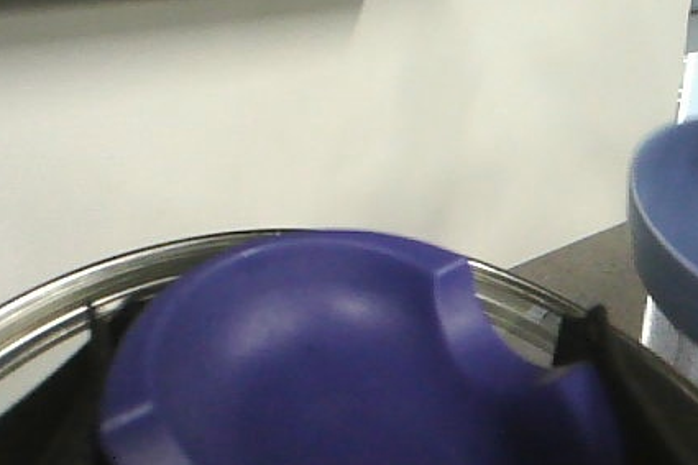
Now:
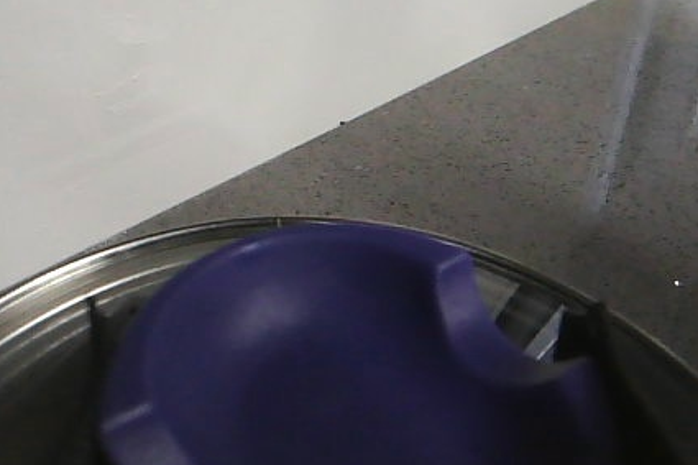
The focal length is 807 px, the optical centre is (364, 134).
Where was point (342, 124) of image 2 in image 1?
hidden
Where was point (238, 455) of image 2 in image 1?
on the gripper
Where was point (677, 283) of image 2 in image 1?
hidden
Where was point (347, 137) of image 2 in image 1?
hidden
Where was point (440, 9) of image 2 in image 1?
[481, 231]
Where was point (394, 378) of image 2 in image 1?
moved
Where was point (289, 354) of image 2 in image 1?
moved
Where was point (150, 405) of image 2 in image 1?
on the gripper
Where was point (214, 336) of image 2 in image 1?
on the gripper
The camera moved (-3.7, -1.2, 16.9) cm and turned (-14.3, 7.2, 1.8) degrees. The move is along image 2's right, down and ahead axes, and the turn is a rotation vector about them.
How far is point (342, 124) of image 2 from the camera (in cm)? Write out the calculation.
Same point in image 1: hidden, so can't triangulate
Depth: about 49.7 cm
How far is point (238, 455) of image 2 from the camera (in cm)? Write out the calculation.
Same point in image 1: it moves with the camera, so can't triangulate
Depth: about 9.2 cm
